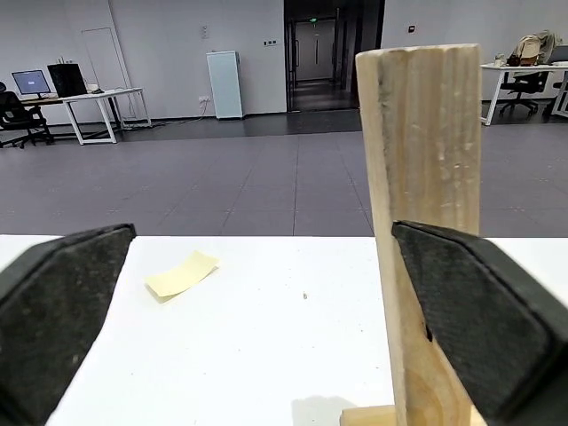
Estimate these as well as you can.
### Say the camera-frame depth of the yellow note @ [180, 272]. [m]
Roughly 0.365 m

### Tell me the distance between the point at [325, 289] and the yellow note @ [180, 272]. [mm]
Roughly 194 mm

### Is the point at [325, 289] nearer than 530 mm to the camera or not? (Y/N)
Y

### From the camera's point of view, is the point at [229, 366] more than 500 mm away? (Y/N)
N

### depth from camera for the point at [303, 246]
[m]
Roughly 0.401 m

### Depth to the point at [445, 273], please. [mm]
Roughly 69 mm

